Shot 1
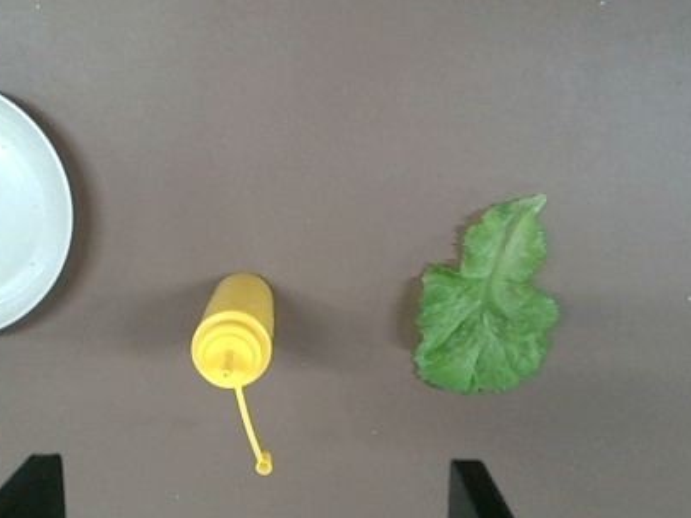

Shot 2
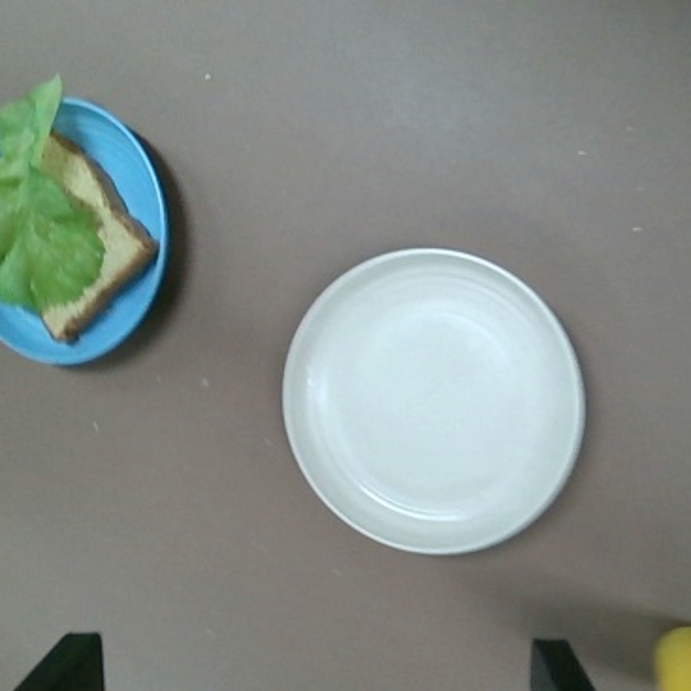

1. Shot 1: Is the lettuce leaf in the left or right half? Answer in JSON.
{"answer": "right"}
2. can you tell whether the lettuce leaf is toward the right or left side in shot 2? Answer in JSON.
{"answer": "left"}
